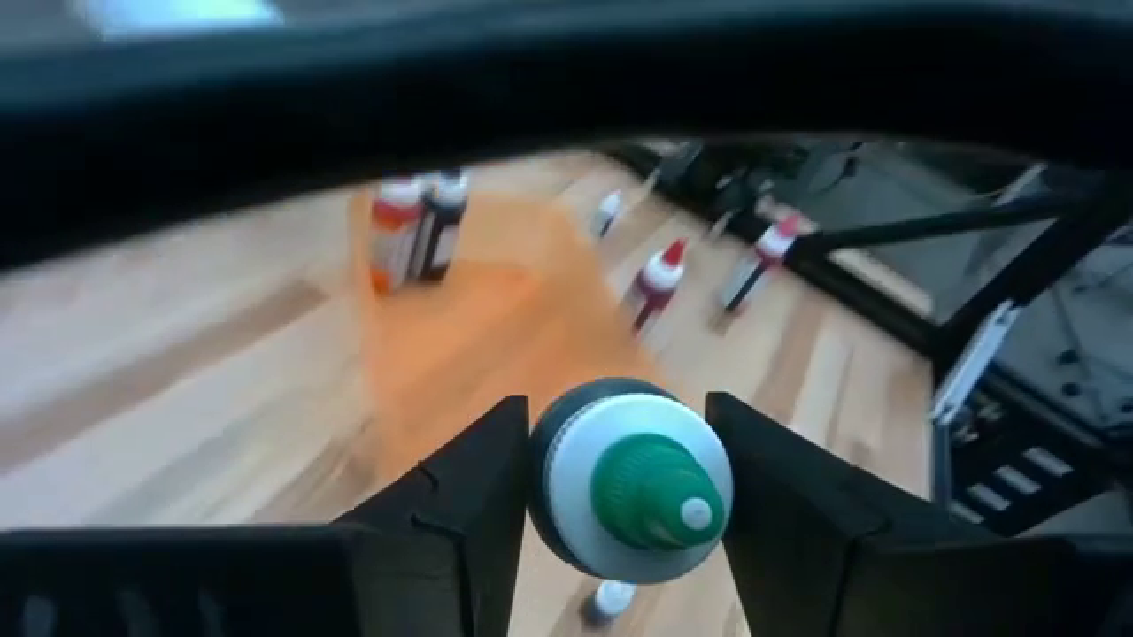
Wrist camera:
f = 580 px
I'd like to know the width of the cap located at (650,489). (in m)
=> Roughly 0.018 meters.
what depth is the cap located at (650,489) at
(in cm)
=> That's 7.6 centimeters.
